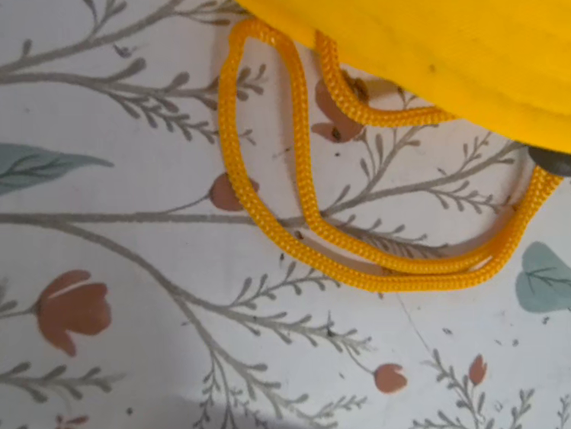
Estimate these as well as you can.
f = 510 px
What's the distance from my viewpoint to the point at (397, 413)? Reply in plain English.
From the viewpoint of this photo, the point at (397, 413) is 12.8 cm away.
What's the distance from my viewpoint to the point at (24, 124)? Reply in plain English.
From the viewpoint of this photo, the point at (24, 124) is 9.5 cm away.
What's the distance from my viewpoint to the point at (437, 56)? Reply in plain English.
From the viewpoint of this photo, the point at (437, 56) is 10.7 cm away.
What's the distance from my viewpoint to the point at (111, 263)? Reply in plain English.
From the viewpoint of this photo, the point at (111, 263) is 10.2 cm away.
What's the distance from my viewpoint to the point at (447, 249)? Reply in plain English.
From the viewpoint of this photo, the point at (447, 249) is 13.0 cm away.
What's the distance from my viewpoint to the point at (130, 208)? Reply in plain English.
From the viewpoint of this photo, the point at (130, 208) is 10.3 cm away.
